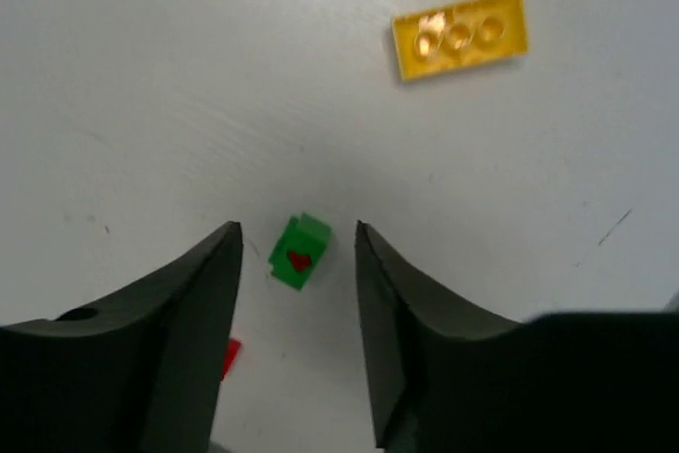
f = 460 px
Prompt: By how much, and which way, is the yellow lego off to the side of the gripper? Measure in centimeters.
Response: right 8.6 cm

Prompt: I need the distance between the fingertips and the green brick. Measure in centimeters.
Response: 9.8 cm

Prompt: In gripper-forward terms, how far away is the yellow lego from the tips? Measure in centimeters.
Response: 11.4 cm

